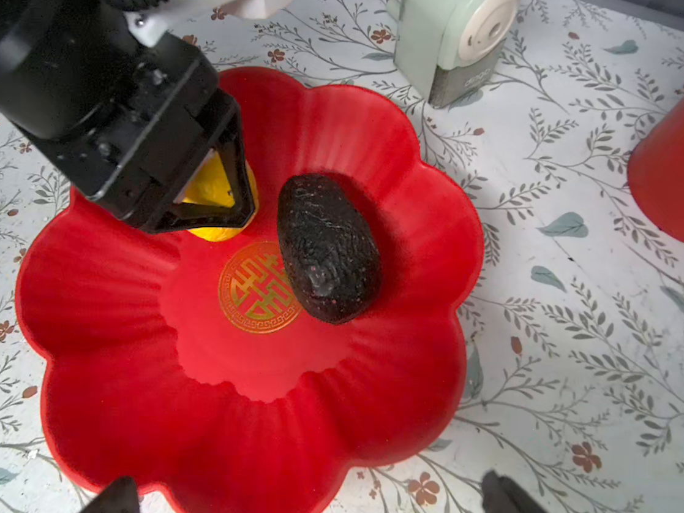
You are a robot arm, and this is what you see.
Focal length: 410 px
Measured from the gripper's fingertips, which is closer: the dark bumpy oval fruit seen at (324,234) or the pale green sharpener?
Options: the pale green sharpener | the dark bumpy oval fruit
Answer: the dark bumpy oval fruit
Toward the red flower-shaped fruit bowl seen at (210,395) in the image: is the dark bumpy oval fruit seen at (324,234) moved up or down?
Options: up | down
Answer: down
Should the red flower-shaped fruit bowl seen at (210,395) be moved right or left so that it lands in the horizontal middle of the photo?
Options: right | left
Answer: right
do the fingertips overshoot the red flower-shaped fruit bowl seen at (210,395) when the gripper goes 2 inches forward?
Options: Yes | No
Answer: No
